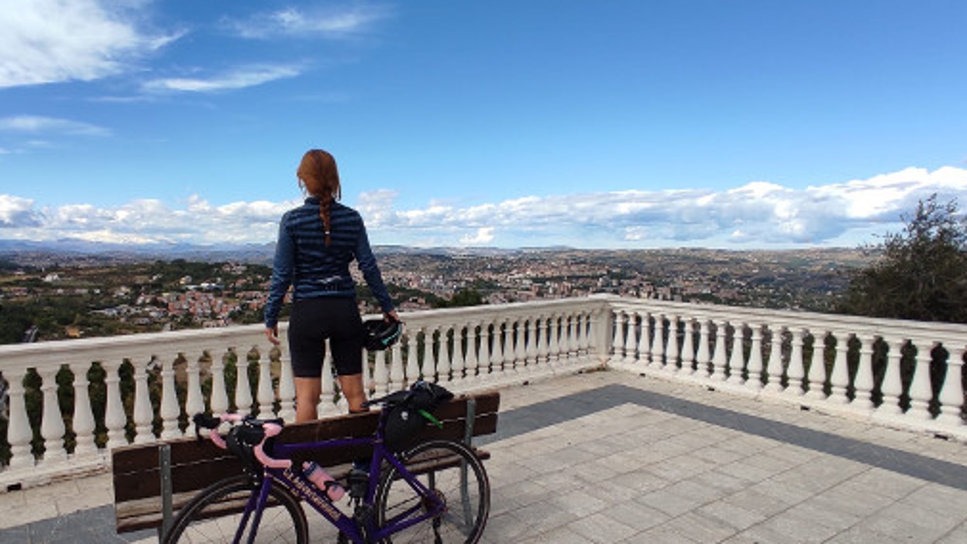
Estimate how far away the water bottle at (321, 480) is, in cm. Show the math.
Opposite edges: (303, 462), (341, 499)
Real size ≈ 23.1 cm
Size in the image = sqrt((341 - 303)^2 + (499 - 462)^2) = 53 px
Focal length ≈ 570 px
Depth = focal length * real size / size in the image = 570 * 23.1 / 53 = 248.4 cm
